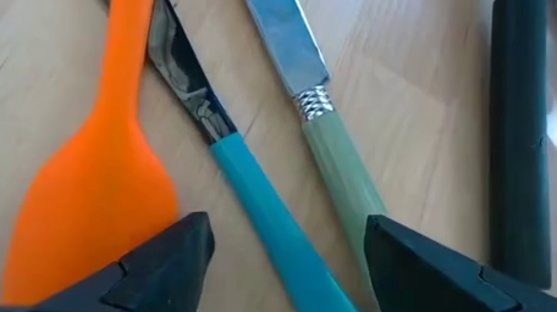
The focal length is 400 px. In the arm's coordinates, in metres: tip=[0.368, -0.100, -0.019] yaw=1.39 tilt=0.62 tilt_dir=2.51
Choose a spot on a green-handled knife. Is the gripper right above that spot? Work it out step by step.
Green-handled knife: pixel (342, 171)
Going straight down, the gripper lands at: (283, 231)
Gap right in the picture ≈ 0.013 m
Gap up in the picture ≈ 0.016 m
Picture right, in the arm's axes = (cos(yaw), sin(yaw)) = (cos(1.39), sin(1.39)) = (0.180, 0.984)
Picture up, in the arm's axes = (-sin(yaw), cos(yaw)) = (-0.984, 0.180)
Move = gap right × picture right + gap up × picture up = 0.013 × (0.180, 0.984) + 0.016 × (-0.984, 0.180) = (-0.013, 0.016) m
Goal = tip + move = (0.368, -0.100) + (-0.013, 0.016) = (0.355, -0.084) m
Distance to move = √((-0.013)² + 0.016²) = 0.021 m
Lined up (within 0.02 m)? 0.021 ≥ 0.02, so no
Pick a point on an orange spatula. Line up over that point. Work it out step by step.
Orange spatula: pixel (101, 171)
Going straight down, the gripper lands at: (283, 231)
Gap right in the picture ≈ -0.048 m
Gap up in the picture ≈ 0.014 m
Picture right, in the arm's axes = (cos(yaw), sin(yaw)) = (cos(1.39), sin(1.39)) = (0.180, 0.984)
Picture up, in the arm's axes = (-sin(yaw), cos(yaw)) = (-0.984, 0.180)
Move = gap right × picture right + gap up × picture up = -0.048 × (0.180, 0.984) + 0.014 × (-0.984, 0.180) = (-0.022, -0.045) m
Goal = tip + move = (0.368, -0.100) + (-0.022, -0.045) = (0.346, -0.145) m
Distance to move = √((-0.022)² + (-0.045)²) = 0.050 m
Lined up before the move (within 0.02 m)? 0.050 ≥ 0.02, so no
